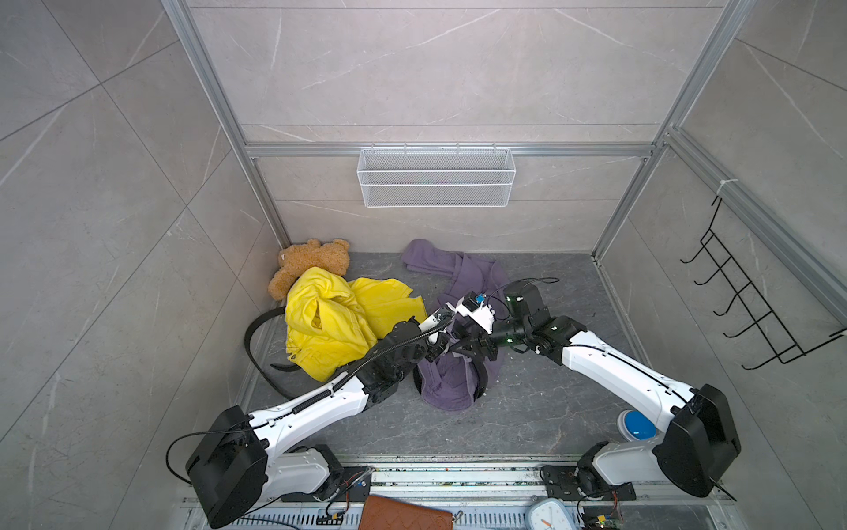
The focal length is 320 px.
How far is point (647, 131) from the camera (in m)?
0.91
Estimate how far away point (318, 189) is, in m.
1.05
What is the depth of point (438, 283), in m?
1.14
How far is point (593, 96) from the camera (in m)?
0.84
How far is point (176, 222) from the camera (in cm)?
71.1
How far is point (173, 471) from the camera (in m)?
0.44
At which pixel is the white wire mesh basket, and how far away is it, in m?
(395, 184), 0.951 m
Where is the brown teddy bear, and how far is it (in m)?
(335, 256), 1.088 m
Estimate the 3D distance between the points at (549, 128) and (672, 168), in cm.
36.5
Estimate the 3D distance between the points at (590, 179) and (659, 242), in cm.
28.3
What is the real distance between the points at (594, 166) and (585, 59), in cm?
31.3
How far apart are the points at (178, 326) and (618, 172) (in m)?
1.27
